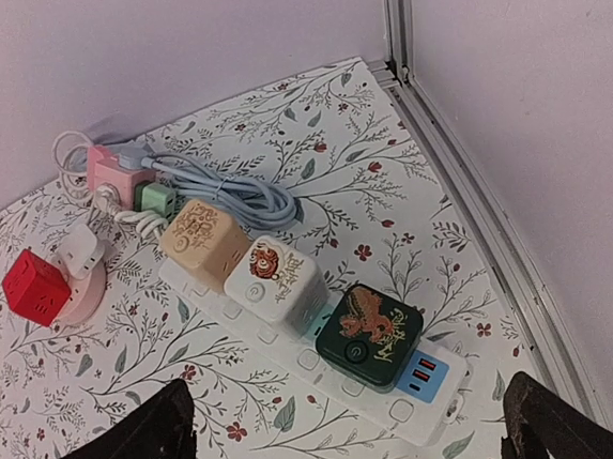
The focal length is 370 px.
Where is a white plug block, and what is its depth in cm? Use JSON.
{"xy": [276, 280], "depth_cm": 25.1}
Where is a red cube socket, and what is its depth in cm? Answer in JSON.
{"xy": [36, 290], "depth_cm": 29.5}
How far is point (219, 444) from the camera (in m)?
0.27
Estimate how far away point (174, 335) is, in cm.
33.1
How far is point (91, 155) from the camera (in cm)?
39.7
